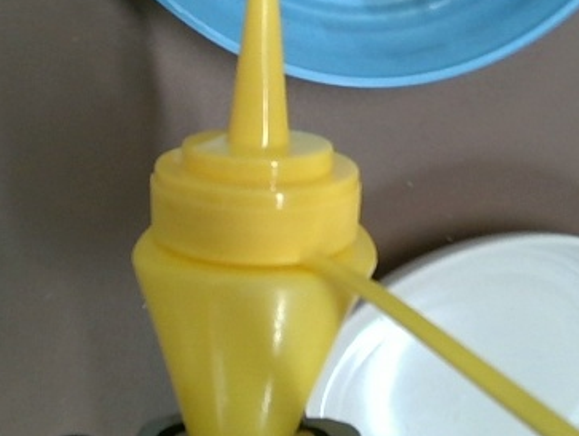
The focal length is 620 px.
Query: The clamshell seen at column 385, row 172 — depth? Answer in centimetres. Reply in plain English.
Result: I don't see a clamshell.
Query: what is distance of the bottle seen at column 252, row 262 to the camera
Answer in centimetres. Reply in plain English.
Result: Roughly 10.5 cm.
